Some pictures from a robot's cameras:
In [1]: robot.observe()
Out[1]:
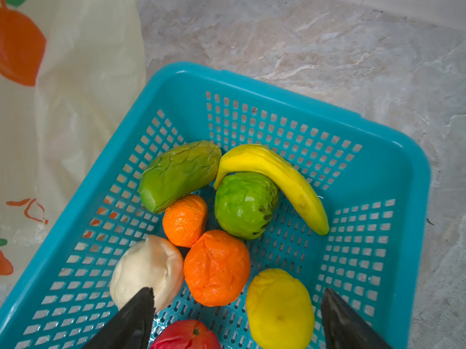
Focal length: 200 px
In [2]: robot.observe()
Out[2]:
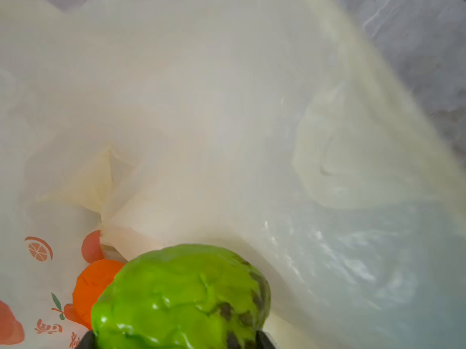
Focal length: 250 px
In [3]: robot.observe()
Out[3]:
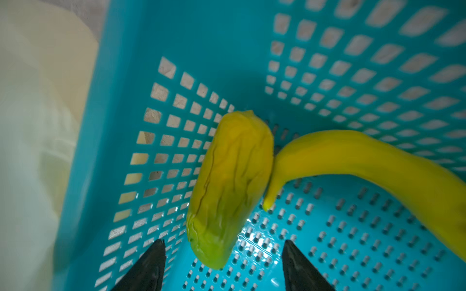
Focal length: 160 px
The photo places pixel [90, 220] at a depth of 3 in.
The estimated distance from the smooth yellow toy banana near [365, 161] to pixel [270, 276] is 5 in.
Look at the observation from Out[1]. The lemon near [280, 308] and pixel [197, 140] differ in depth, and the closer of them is the lemon near [280, 308].
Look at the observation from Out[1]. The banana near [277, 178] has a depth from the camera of 8 in.
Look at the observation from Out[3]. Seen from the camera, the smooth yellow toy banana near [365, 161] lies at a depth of 4 in.
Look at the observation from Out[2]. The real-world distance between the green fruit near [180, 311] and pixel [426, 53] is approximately 16 in.
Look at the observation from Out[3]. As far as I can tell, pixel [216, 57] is 3 in from the camera.
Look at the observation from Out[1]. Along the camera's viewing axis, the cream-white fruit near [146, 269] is 7 in out.
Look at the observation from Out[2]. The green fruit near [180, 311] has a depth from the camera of 3 in.
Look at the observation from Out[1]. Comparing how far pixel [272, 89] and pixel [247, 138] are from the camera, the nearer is pixel [272, 89].
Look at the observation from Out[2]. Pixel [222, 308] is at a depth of 3 in.
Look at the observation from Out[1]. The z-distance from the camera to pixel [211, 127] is 10 in.
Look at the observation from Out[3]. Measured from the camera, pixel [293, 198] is 6 in away.
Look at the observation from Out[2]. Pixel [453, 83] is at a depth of 13 in.
